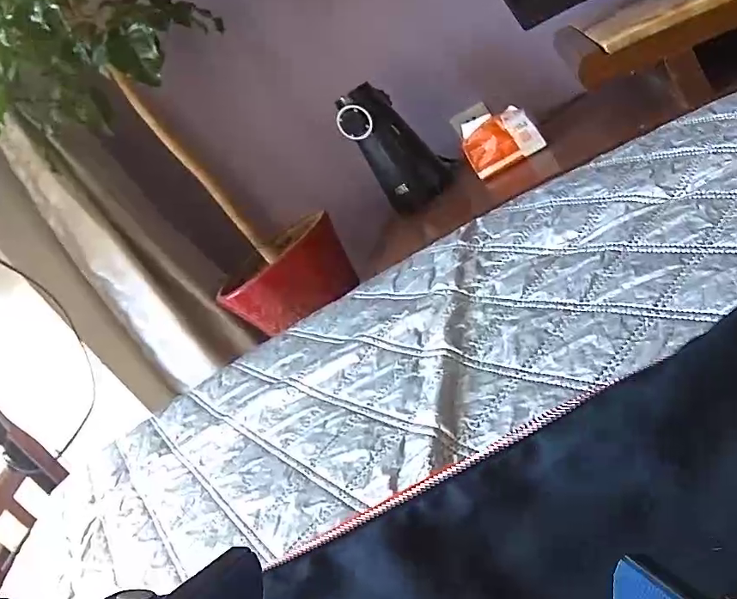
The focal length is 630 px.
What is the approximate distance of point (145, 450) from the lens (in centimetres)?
59.8

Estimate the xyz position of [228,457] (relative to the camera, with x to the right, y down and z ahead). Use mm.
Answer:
(-103, 112, 449)

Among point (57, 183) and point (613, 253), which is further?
point (57, 183)

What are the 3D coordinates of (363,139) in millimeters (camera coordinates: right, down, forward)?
(-12, -288, 1125)

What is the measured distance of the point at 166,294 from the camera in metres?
1.132

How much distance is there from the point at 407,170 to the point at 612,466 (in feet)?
3.200

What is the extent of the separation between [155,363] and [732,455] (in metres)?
1.130

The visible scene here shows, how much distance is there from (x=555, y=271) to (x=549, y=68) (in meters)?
0.890

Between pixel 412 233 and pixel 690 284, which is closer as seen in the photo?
pixel 690 284

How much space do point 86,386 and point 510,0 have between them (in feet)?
3.147

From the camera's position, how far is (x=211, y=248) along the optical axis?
1.264 m

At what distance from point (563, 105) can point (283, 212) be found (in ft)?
1.911

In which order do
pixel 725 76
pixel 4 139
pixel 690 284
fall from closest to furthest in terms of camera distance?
pixel 690 284 < pixel 725 76 < pixel 4 139

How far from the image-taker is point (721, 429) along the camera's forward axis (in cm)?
17.9

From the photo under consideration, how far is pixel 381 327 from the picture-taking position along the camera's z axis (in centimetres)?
45.8

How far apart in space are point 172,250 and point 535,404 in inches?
40.03

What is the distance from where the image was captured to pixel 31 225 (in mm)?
1070

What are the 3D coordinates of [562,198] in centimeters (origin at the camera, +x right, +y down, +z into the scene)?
(13.7, -7.6, 44.5)

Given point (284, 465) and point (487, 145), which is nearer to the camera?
point (284, 465)

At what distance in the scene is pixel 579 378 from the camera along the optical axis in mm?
270

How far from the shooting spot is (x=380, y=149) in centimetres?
112.5

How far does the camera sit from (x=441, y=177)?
1.136 metres

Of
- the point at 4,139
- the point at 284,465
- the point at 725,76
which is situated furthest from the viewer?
the point at 4,139
